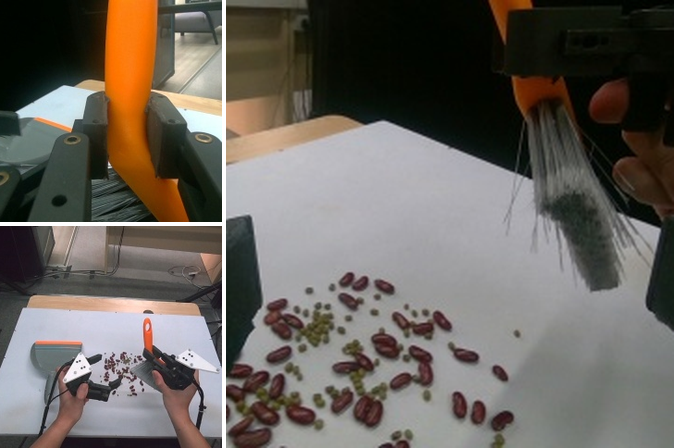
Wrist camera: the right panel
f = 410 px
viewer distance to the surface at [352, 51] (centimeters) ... 119.5
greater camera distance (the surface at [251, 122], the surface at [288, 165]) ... surface at [251, 122]
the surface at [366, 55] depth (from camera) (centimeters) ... 114.7
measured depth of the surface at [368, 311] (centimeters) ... 28.7
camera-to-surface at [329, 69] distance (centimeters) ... 131.7
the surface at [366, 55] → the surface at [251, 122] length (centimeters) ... 89.2
